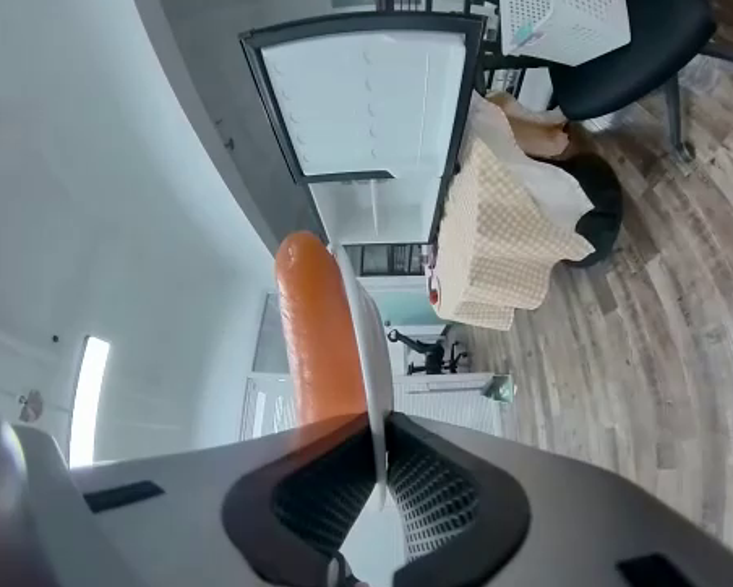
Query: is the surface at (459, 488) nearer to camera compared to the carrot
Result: Yes.
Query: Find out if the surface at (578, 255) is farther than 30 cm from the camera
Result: Yes.
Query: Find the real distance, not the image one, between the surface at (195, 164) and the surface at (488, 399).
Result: 277.7 cm.
